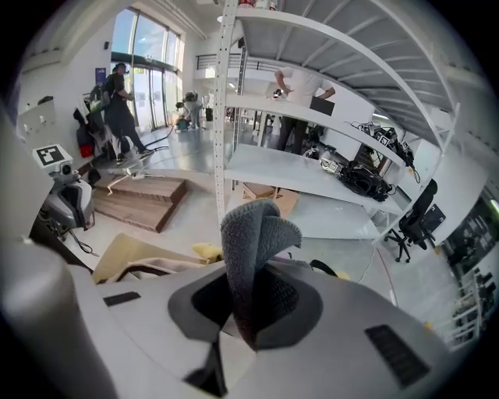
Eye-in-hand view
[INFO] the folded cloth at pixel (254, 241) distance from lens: 7.4 cm
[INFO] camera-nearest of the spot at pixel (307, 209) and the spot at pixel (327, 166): The spot at pixel (327, 166)
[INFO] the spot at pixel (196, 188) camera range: 145.0 cm
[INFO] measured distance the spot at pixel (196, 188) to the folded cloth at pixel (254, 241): 154.9 cm
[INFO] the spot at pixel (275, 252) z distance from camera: 8.6 cm
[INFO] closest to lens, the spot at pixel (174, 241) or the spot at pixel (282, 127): The spot at pixel (174, 241)
